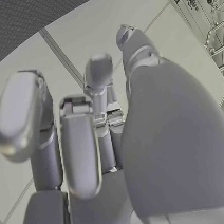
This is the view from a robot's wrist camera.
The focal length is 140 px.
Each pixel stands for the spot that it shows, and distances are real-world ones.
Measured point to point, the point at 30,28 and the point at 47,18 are 4.7 cm apart.
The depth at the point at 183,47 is 96.4 cm.
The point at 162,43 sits 98.3 cm from the camera.
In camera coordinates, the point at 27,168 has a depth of 86.1 cm.
